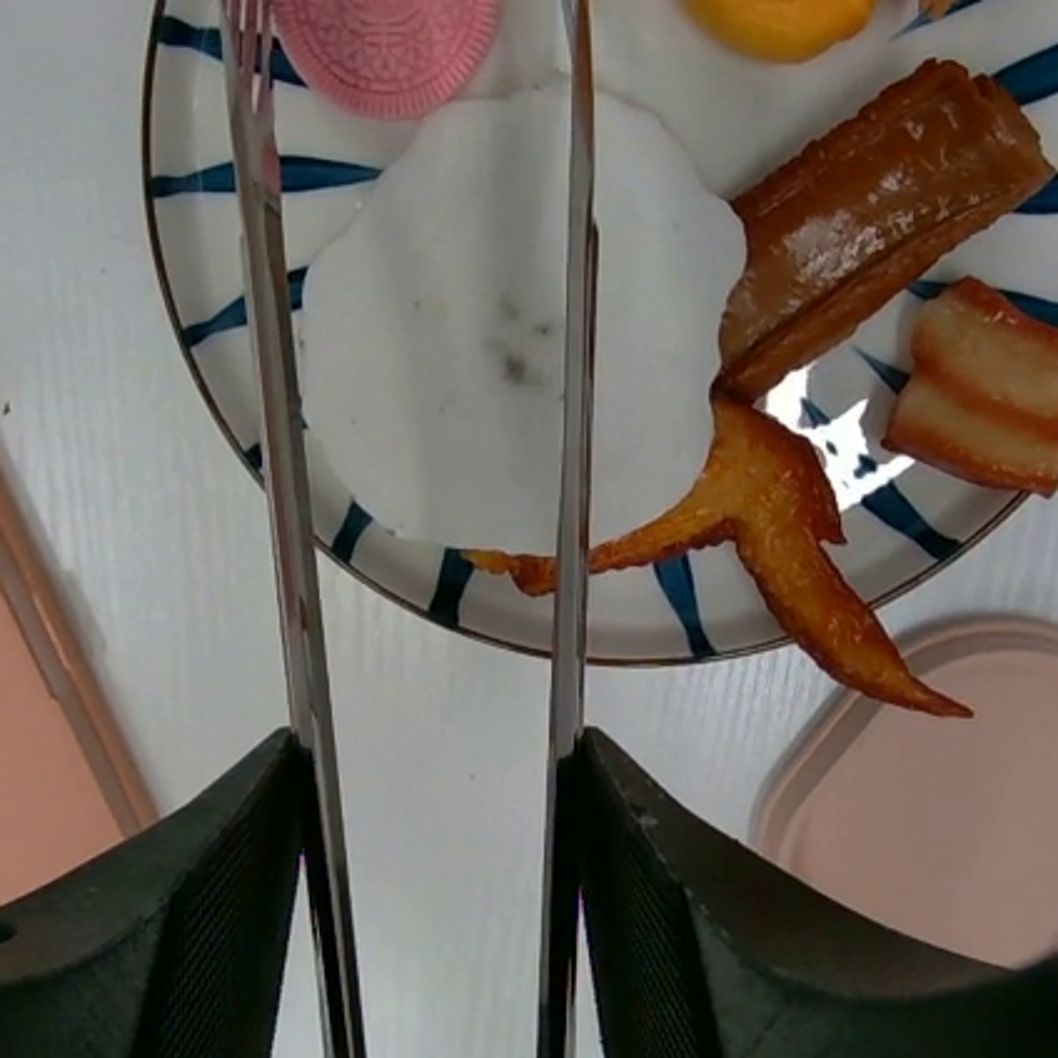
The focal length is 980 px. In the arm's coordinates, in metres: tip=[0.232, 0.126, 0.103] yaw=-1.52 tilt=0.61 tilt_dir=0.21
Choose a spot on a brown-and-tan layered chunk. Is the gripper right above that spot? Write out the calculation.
Brown-and-tan layered chunk: at (976, 395)
Going straight down, the gripper lands at: (475, 603)
Error right in the picture ≈ 0.099 m
Error up in the picture ≈ 0.050 m
Picture right, in the arm's axes = (cos(yaw), sin(yaw)) = (cos(-1.52), sin(-1.52)) = (0.051, -0.999)
Picture up, in the arm's axes = (-sin(yaw), cos(yaw)) = (0.999, 0.051)
Move = error right · picture right + error up · picture up = 0.099 · (0.051, -0.999) + 0.050 · (0.999, 0.051) = (0.055, -0.096) m
Goal = tip + move = (0.232, 0.126) + (0.055, -0.096) = (0.287, 0.030) m
Distance to move = √(0.055² + (-0.096)²) = 0.111 m
Lined up (within 0.02 m)? 0.111 ≥ 0.02, so no
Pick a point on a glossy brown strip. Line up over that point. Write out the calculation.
Glossy brown strip: at (884, 188)
Going straight down, the gripper lands at: (475, 603)
Error right in the picture ≈ 0.077 m
Error up in the picture ≈ 0.087 m
Picture right, in the arm's axes = (cos(yaw), sin(yaw)) = (cos(-1.52), sin(-1.52)) = (0.051, -0.999)
Picture up, in the arm's axes = (-sin(yaw), cos(yaw)) = (0.999, 0.051)
Move = error right · picture right + error up · picture up = 0.077 · (0.051, -0.999) + 0.087 · (0.999, 0.051) = (0.091, -0.072) m
Goal = tip + move = (0.232, 0.126) + (0.091, -0.072) = (0.323, 0.054) m
Distance to move = √(0.091² + (-0.072)²) = 0.116 m
Lined up already (within 0.02 m)? 0.116 ≥ 0.02, so no
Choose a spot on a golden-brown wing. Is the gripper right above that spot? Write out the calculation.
Golden-brown wing: at (797, 537)
Going straight down, the gripper lands at: (475, 603)
Error right in the picture ≈ 0.066 m
Error up in the picture ≈ 0.021 m
Picture right, in the arm's axes = (cos(yaw), sin(yaw)) = (cos(-1.52), sin(-1.52)) = (0.051, -0.999)
Picture up, in the arm's axes = (-sin(yaw), cos(yaw)) = (0.999, 0.051)
Move = error right · picture right + error up · picture up = 0.066 · (0.051, -0.999) + 0.021 · (0.999, 0.051) = (0.024, -0.065) m
Goal = tip + move = (0.232, 0.126) + (0.024, -0.065) = (0.256, 0.061) m
Distance to move = √(0.024² + (-0.065)²) = 0.069 m
Lined up (within 0.02 m)? 0.069 ≥ 0.02, so no
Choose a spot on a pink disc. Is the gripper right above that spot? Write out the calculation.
Pink disc: at (390, 46)
Going straight down, the gripper lands at: (475, 603)
Error right in the picture ≈ -0.018 m
Error up in the picture ≈ 0.115 m
Picture right, in the arm's axes = (cos(yaw), sin(yaw)) = (cos(-1.52), sin(-1.52)) = (0.051, -0.999)
Picture up, in the arm's axes = (-sin(yaw), cos(yaw)) = (0.999, 0.051)
Move = error right · picture right + error up · picture up = -0.018 · (0.051, -0.999) + 0.115 · (0.999, 0.051) = (0.114, 0.024) m
Goal = tip + move = (0.232, 0.126) + (0.114, 0.024) = (0.346, 0.150) m
Distance to move = √(0.114² + 0.024²) = 0.116 m
Lined up (within 0.02 m)? 0.116 ≥ 0.02, so no
